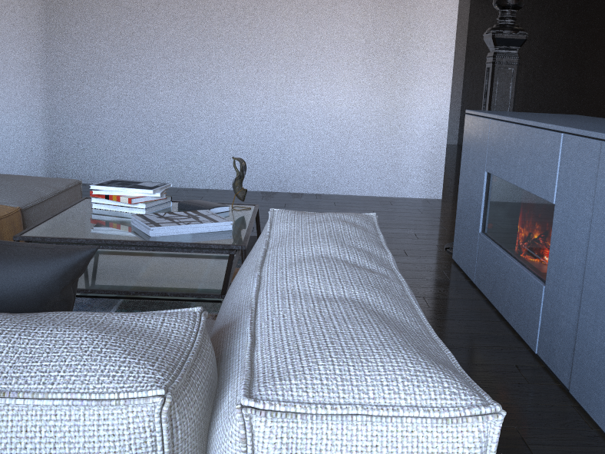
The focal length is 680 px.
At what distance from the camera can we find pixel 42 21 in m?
5.56

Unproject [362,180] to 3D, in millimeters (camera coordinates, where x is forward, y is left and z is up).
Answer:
(5859, -514, 397)

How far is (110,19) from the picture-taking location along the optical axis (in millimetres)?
5563

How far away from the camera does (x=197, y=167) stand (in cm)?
582

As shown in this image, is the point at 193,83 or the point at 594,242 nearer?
the point at 594,242

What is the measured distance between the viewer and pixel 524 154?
8.78 feet

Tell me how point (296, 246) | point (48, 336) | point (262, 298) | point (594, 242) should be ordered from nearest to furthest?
point (48, 336)
point (262, 298)
point (296, 246)
point (594, 242)

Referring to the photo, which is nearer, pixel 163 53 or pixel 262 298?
pixel 262 298

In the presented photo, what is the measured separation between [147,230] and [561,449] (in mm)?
1459

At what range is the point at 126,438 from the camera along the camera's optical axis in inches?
26.5

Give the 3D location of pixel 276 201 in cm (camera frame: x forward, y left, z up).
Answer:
(541, 21, 20)

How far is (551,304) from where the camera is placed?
7.72 ft

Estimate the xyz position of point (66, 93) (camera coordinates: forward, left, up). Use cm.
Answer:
(568, 196, 111)

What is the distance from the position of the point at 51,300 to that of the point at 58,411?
1.18 feet

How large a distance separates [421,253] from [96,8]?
3450mm

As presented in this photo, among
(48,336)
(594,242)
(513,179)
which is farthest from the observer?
(513,179)

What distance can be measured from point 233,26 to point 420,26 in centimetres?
154

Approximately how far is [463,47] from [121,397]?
1147 cm

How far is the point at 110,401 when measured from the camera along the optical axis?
2.20 ft

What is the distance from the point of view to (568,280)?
2.22m

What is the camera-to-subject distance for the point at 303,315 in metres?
0.87

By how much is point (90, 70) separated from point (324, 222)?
4763mm
